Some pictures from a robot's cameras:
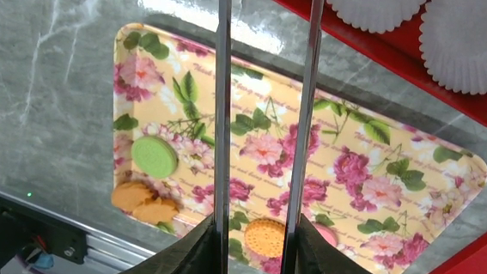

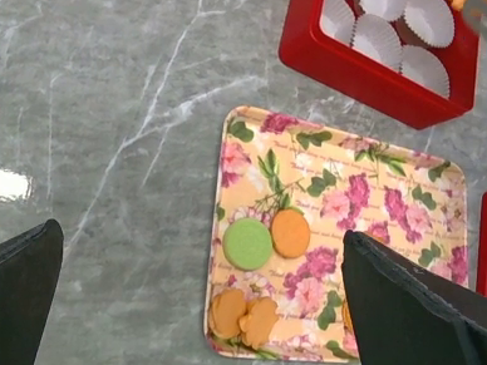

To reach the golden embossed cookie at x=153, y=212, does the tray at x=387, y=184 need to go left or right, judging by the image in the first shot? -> left
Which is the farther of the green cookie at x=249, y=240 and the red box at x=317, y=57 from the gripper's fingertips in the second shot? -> the red box
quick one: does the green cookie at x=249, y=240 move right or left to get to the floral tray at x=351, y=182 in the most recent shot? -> right
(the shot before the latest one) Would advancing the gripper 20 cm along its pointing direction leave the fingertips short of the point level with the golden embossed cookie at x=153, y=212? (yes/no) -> no
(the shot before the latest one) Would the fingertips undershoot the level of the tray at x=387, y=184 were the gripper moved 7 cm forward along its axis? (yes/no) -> yes
